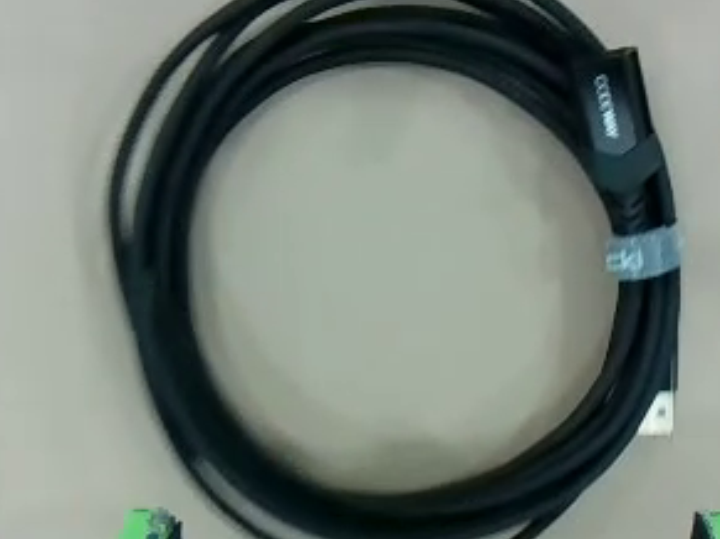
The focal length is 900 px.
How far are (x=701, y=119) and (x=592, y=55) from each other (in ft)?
0.15

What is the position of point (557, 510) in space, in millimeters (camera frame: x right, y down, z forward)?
(54, 66, 234)

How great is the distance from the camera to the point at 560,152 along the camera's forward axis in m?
0.23

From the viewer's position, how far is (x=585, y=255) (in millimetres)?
231

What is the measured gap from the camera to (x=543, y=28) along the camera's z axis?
0.676ft

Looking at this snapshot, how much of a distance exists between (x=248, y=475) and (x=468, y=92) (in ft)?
0.38

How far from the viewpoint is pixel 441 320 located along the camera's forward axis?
0.23 metres

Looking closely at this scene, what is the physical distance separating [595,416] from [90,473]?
0.458ft

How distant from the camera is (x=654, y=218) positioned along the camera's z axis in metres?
0.21

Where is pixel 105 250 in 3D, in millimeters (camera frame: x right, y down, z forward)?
(-67, -5, 230)

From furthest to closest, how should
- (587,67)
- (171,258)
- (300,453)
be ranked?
(300,453)
(171,258)
(587,67)

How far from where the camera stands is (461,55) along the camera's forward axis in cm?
21.4

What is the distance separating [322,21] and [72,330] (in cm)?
10.4

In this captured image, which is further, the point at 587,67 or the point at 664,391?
the point at 664,391

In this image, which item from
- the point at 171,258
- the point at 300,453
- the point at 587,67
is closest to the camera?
the point at 587,67

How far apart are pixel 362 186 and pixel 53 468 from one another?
0.12 meters

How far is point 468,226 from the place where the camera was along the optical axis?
22.9cm

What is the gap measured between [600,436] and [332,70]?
116mm

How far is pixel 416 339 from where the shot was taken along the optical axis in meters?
0.23

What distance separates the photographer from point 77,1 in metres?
0.22

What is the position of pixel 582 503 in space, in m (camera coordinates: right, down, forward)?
(0.063, 0.066, 0.243)

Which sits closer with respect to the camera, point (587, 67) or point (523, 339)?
point (587, 67)
